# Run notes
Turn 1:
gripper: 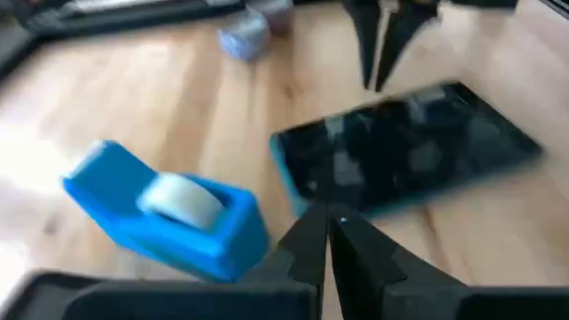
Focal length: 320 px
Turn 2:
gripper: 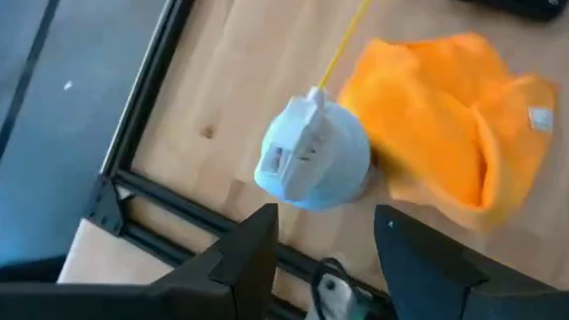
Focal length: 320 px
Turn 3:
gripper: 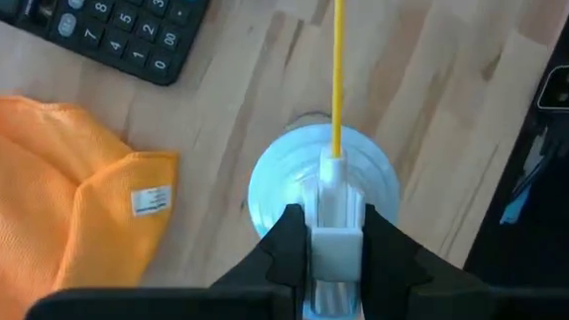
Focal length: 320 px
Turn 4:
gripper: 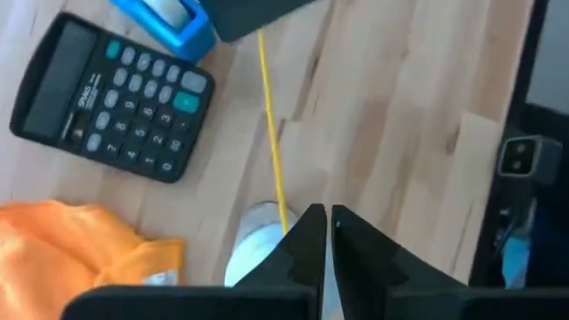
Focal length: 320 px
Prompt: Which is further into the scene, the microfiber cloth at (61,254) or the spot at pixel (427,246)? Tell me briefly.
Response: Farther: the spot at pixel (427,246)

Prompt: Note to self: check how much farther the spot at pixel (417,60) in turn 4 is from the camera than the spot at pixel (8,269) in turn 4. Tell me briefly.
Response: 9.7 cm more distance.

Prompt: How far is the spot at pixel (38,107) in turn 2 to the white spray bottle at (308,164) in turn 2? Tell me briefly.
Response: About 197.9 cm.

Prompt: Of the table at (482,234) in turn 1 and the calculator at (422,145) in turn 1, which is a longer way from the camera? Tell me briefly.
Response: I'd go with the calculator.

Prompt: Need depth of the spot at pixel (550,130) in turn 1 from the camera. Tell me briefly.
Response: It's 25.6 cm away.

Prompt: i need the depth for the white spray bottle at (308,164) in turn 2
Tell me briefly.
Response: I'd estimate 15.2 cm.

